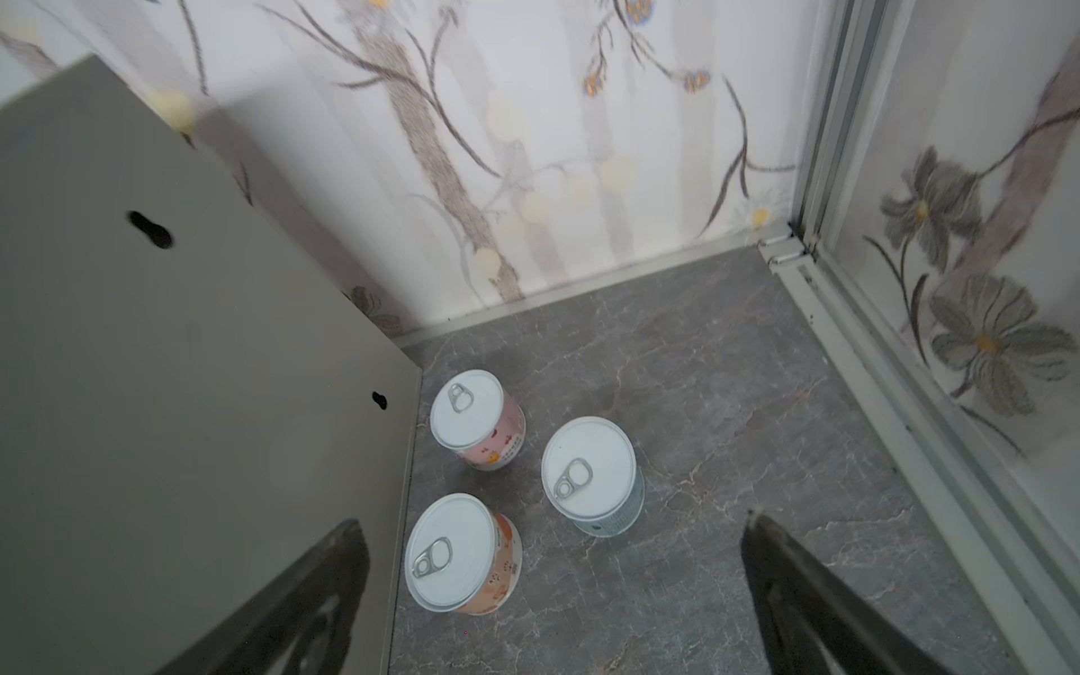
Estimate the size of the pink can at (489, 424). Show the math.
Real span: about 9.5 cm
Edges: (440, 391), (521, 446)
Span in the image = sqrt((521 - 440)^2 + (446 - 391)^2) = 98 px
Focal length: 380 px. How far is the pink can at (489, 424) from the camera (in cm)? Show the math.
Distance from the camera = focal length * real span / span in the image = 380 * 9.5 / 98 = 36.8 cm
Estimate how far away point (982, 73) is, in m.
0.25
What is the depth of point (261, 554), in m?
0.24
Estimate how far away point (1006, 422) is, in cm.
29.7
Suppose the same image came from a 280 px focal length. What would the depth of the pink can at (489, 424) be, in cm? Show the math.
Distance from the camera = focal length * real span / span in the image = 280 * 9.5 / 98 = 27.1 cm
